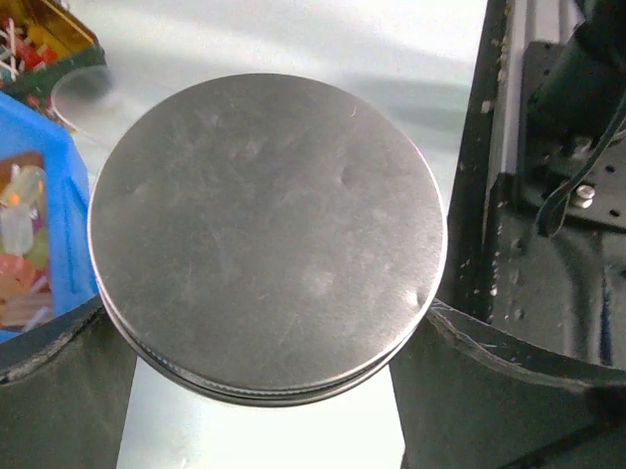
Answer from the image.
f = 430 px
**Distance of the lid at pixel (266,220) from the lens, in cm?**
The depth is 9.5 cm.

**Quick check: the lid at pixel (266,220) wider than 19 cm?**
nope

